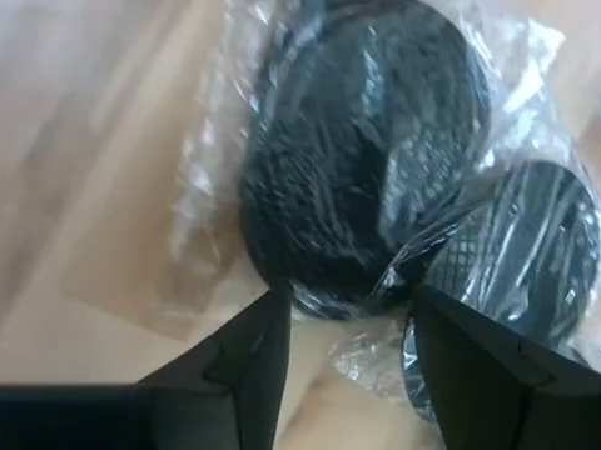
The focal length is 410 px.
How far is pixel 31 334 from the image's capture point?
10.9 centimetres

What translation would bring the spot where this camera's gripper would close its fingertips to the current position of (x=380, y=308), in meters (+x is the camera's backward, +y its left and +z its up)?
(-0.022, -0.010, -0.007)

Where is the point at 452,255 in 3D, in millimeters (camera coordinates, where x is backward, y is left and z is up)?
(-129, -49, -10)

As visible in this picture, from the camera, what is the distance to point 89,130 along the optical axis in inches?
4.05

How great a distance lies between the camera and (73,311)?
11.1cm

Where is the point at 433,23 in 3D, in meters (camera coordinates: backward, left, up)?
(-0.117, -0.039, 0.059)

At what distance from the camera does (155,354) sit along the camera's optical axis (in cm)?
11.9

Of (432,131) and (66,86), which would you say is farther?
(432,131)

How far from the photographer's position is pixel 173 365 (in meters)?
0.064

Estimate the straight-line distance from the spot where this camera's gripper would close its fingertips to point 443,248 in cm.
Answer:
3.8

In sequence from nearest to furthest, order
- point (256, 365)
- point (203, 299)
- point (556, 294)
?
point (256, 365) → point (203, 299) → point (556, 294)

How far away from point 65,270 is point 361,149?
87 millimetres

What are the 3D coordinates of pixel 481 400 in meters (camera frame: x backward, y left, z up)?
(-0.068, -0.031, -0.031)

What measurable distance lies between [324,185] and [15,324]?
90 millimetres

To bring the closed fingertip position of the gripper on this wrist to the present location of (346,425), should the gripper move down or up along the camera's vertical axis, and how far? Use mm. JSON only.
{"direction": "down", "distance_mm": 52}

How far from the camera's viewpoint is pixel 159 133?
107 millimetres

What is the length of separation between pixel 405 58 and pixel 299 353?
97 millimetres

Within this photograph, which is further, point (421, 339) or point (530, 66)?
point (530, 66)

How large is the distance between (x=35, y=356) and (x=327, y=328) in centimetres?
8.3

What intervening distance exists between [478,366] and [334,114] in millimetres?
76

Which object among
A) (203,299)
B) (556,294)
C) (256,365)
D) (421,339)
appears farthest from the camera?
(556,294)

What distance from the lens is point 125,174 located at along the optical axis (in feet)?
0.352

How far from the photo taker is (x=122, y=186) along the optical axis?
4.24 inches

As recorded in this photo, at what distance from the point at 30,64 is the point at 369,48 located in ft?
0.280

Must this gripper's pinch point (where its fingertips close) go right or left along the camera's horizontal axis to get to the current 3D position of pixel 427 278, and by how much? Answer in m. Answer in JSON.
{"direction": "right", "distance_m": 0.025}

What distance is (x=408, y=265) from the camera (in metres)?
0.127

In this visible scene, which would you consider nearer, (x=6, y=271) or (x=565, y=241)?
(x=6, y=271)
